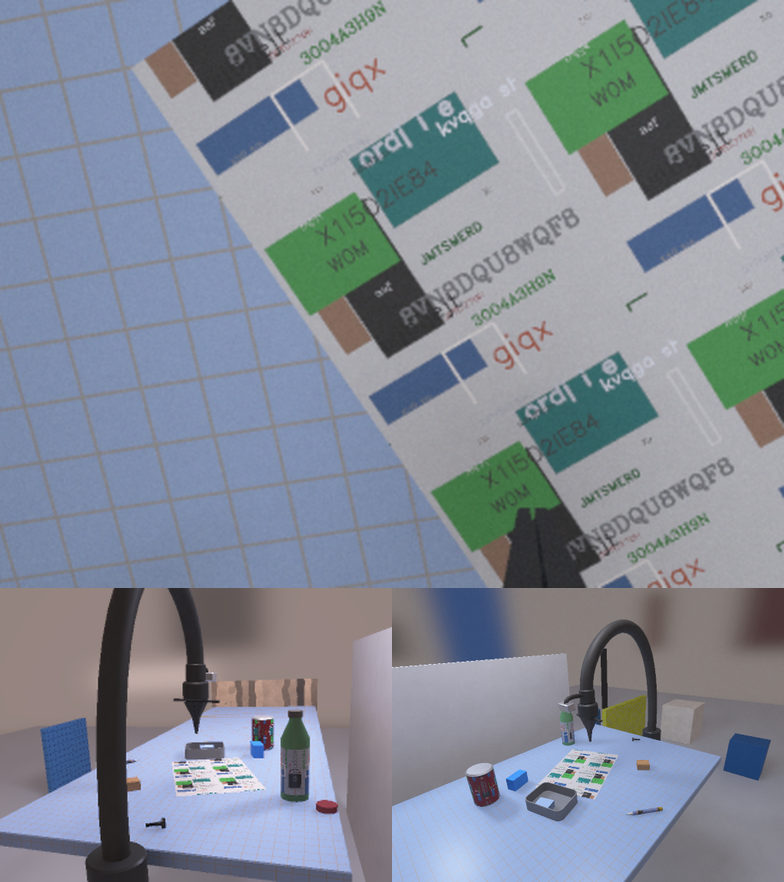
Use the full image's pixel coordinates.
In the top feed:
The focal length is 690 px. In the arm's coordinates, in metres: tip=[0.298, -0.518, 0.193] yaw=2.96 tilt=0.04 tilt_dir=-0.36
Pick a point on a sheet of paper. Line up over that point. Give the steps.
Sheet of paper: at (596, 213)
Spot straight below the gripper: (518, 327)
Gap right in the image: about 0.028 m
Gap up in the image: about 0.042 m
Image right, in the arm's axes = (cos(yaw), sin(yaw)) = (cos(2.96), sin(2.96)) = (-0.984, 0.181)
Image up, in the arm's axes = (-sin(yaw), cos(yaw)) = (-0.181, -0.984)
Move = gap right * image right + gap up * image up = 0.028 * (-0.984, 0.181) + 0.042 * (-0.181, -0.984) = (-0.035, -0.036) m
Target = tip + move = (0.298, -0.518) + (-0.035, -0.036) = (0.263, -0.554) m
Distance to move = sqrt((-0.035)^2 + (-0.036)^2) = 0.050 m
Lined up to begin with (within 0.02 m)? 0.050 >= 0.02, so no
